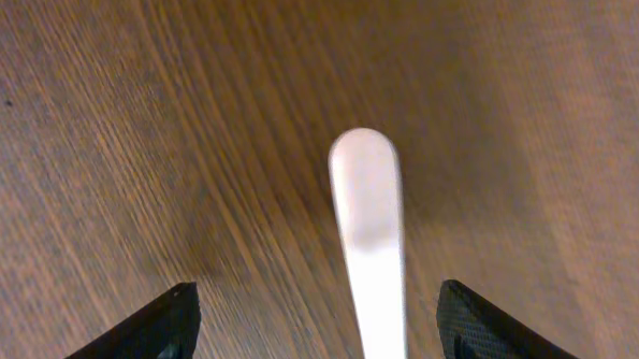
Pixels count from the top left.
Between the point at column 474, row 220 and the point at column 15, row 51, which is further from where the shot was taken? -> The point at column 474, row 220.
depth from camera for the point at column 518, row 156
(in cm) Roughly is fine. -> 14 centimetres.
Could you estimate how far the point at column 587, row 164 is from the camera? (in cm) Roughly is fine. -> 14 centimetres.
